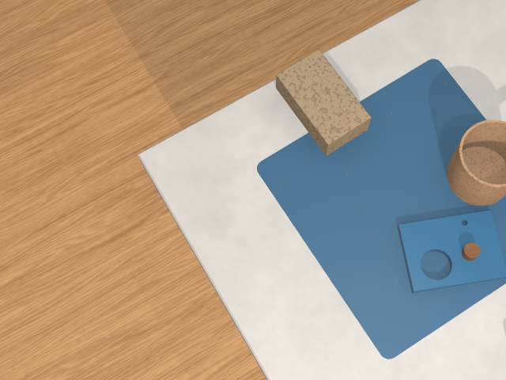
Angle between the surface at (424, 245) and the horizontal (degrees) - 0°
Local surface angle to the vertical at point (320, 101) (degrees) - 90°
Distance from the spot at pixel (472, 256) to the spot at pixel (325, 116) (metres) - 0.219 m
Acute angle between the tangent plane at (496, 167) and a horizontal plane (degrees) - 0°
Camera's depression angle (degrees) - 72°
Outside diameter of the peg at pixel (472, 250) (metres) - 0.017 m
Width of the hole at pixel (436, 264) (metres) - 0.034 m
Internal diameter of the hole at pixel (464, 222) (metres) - 0.007 m
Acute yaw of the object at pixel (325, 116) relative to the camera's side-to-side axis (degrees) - 57°
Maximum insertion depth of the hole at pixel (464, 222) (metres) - 0.006 m
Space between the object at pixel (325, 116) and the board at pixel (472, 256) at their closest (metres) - 0.112 m
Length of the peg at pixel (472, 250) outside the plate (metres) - 0.013 m
